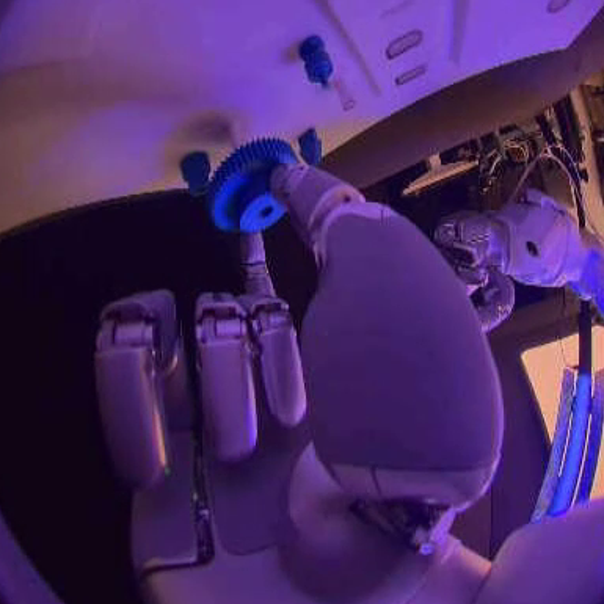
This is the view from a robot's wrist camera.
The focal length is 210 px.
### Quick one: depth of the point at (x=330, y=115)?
5.6 in

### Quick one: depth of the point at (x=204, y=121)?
3.7 in

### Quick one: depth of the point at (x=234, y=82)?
3.0 in

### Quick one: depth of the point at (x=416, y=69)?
3.8 in

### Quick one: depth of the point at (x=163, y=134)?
3.4 in

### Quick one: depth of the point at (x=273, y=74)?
3.3 in

